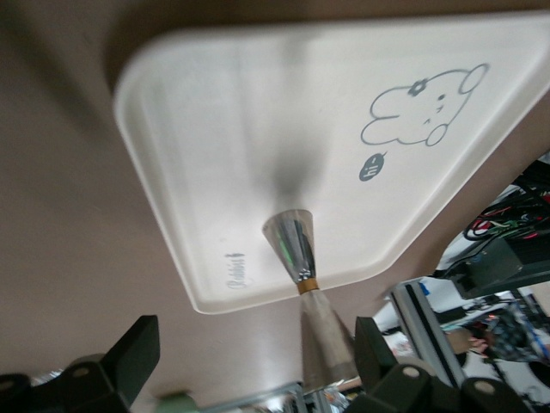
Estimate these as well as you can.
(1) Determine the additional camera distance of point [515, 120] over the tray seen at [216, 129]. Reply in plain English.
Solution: Depth difference is 4.4cm.
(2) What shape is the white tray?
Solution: Rectangular with rounded corners
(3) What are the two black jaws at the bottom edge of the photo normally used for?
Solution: Gripping and holding objects
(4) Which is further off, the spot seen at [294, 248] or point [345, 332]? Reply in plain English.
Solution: Looks like the spot seen at [294, 248].
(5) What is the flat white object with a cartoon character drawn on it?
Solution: It is a white tray.
